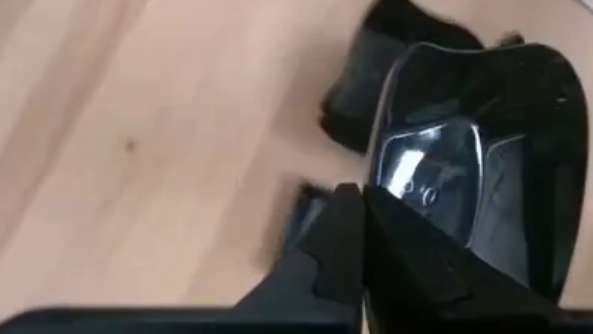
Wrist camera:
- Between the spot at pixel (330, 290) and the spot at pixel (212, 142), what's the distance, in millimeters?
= 223
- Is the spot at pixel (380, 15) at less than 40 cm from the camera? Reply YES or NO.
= YES.
